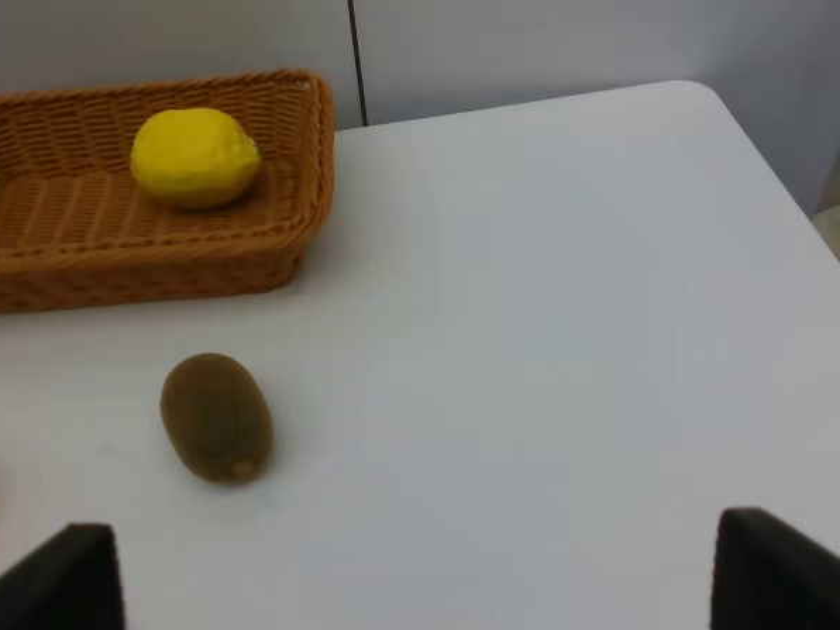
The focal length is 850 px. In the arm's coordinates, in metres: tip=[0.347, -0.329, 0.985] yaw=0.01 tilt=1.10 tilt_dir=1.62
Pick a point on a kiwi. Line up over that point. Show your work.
Kiwi: pixel (217, 416)
Spot straight below the gripper: below the picture
Error right in the picture ~ -0.107 m
Error up in the picture ~ 0.198 m
Picture right, in the arm's axes = (cos(yaw), sin(yaw)) = (cos(0.01), sin(0.01)) = (1.000, 0.010)
Picture up, in the arm's axes = (-sin(yaw), cos(yaw)) = (-0.010, 1.000)
Move = error right * picture right + error up * picture up = -0.107 * (1.000, 0.010) + 0.198 * (-0.010, 1.000) = (-0.109, 0.197) m
Goal = tip + move = (0.347, -0.329) + (-0.109, 0.197) = (0.238, -0.132) m
Length of the move = sqrt((-0.109)**2 + 0.197**2) = 0.225 m
Lined up to begin with (within 0.02 m)? 0.225 >= 0.02, so no
